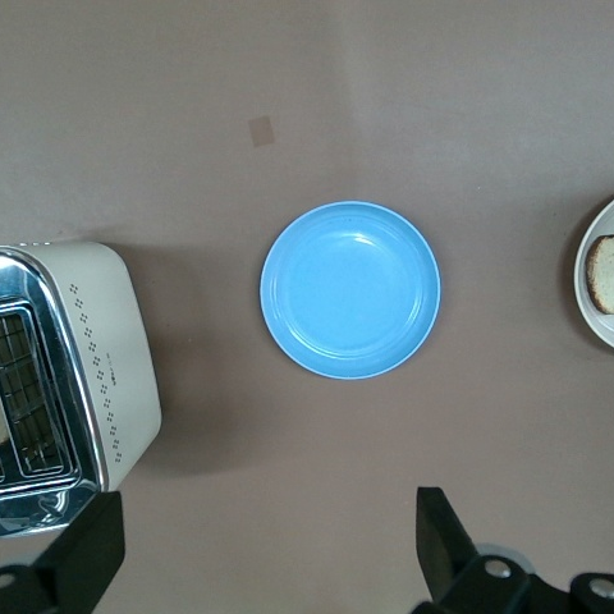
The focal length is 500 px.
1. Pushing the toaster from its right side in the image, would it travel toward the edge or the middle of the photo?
the edge
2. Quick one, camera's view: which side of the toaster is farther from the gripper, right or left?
left
